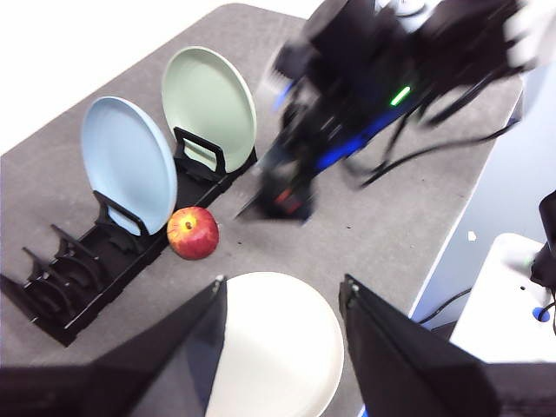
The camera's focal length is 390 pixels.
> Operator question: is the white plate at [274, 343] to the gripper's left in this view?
Yes
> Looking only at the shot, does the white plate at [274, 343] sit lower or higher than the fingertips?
In the shot, the white plate at [274, 343] appears lower than the fingertips.
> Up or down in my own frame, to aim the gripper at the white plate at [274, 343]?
The gripper should go down.
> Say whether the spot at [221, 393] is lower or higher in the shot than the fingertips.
In the shot, the spot at [221, 393] appears lower than the fingertips.
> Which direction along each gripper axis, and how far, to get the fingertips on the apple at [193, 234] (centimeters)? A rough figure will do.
Move 12 cm left, 15 cm down and 38 cm forward.
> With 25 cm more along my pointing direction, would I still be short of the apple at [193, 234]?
Yes
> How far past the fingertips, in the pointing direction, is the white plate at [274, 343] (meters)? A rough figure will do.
Estimated 0.29 m.
